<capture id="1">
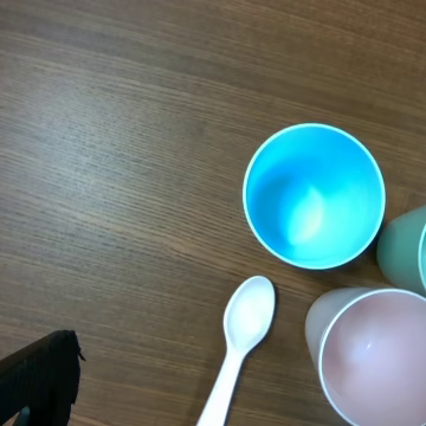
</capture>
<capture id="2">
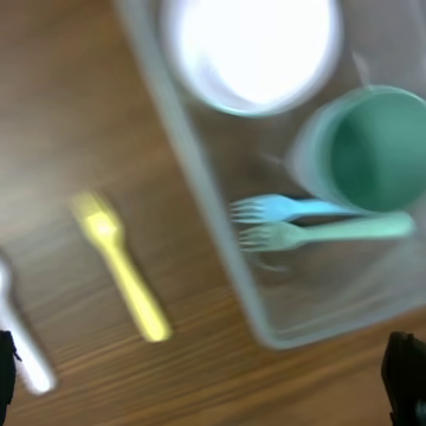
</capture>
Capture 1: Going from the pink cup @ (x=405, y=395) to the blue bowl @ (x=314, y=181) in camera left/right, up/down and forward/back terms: 4.3 cm left, 12.5 cm up and 6.3 cm forward.
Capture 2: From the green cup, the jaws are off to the left as seen in the photo.
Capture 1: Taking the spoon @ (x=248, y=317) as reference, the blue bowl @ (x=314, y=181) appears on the right side in the photo.
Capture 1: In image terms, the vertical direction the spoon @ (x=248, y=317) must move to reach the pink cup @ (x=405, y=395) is down.
